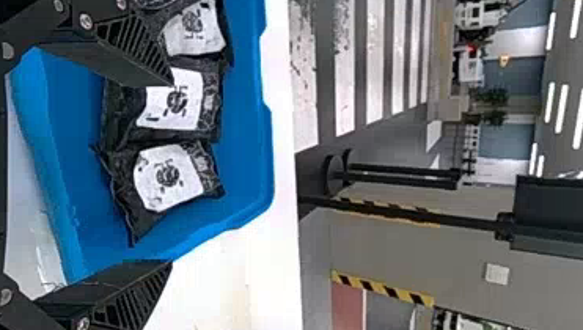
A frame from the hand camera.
How much deeper does the point at (445,14) sit in the image than the point at (412,151)? Roughly is fine. Say it as you would aloud.
Answer:
one hundred eighteen centimetres
Distance from the point at (478,77) to the point at (412,151)? Roughly is fine. Say it as you would aloud.
Answer:
four hundred forty-one centimetres
depth of the point at (553,307)
Roughly is fine. Say it as you would aloud.
Answer:
two hundred one centimetres
Estimate the camera's range to the point at (316,25). Roughly is fine. Say it as you would aloud.
Answer:
two hundred twenty-four centimetres
what depth is the point at (478,77) at
Roughly is fine. Say it as you would aloud.
Answer:
eight hundred twenty-eight centimetres
Estimate the distance between the camera and the point at (286,236). Roughly is fine. Say it as you would aloud.
Answer:
sixty centimetres
Find the depth of the point at (403,88). Roughly is fine. Say it as you would aloud.
Answer:
four hundred forty-five centimetres
